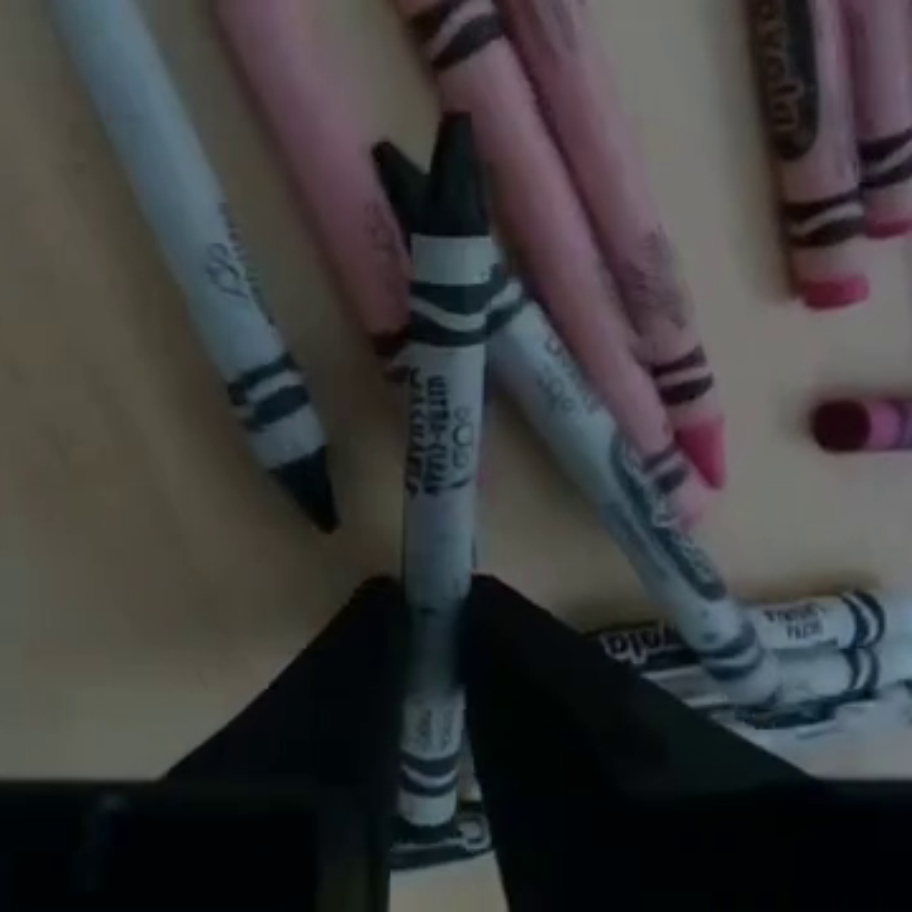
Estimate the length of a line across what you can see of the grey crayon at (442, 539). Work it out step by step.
Physical size ≈ 8.6 cm
Edge pixels: (430, 827), (460, 114)
Size in the image = √((460 − 430)² + (827 − 114)²) = 714 px
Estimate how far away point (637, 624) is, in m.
0.121
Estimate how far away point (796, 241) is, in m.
0.112
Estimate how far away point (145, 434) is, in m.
0.095
